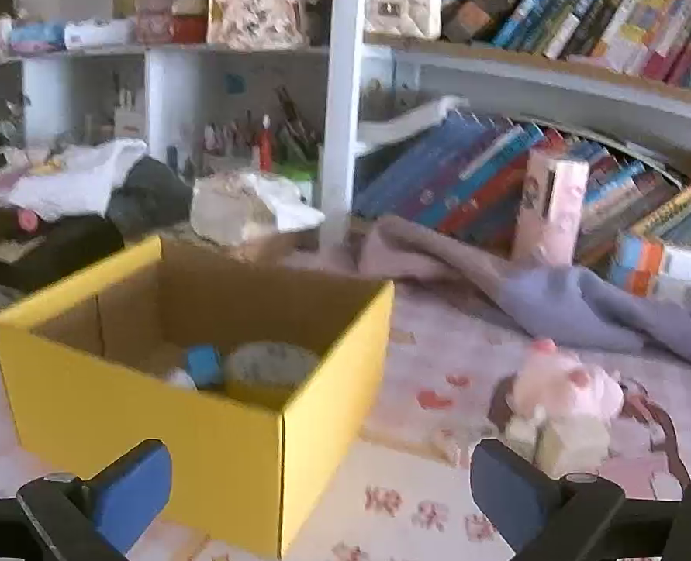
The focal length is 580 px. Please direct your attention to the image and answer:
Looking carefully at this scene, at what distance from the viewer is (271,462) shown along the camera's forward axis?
1.000 ft

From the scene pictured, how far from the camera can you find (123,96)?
3.611 ft

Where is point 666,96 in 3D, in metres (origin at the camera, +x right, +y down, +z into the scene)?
(0.413, -0.240, 0.635)

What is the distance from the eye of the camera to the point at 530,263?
0.74 meters

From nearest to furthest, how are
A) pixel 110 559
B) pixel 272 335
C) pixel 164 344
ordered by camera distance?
pixel 110 559 → pixel 272 335 → pixel 164 344

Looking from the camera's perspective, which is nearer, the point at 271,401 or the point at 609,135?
the point at 271,401

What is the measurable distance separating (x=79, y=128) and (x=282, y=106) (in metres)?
0.59

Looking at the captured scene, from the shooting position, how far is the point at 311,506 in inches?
14.89

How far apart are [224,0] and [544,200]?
537 mm

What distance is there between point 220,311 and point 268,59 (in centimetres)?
76.1

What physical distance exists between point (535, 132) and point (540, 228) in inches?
5.99

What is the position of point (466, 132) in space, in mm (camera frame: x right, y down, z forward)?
(177, -217, 815)

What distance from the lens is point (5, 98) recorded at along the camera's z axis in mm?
1218

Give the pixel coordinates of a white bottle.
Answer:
(180, 378)

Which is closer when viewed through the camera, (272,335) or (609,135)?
(272,335)

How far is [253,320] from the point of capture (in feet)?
1.74

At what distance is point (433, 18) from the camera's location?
0.72 metres

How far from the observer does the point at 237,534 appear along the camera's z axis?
0.34m
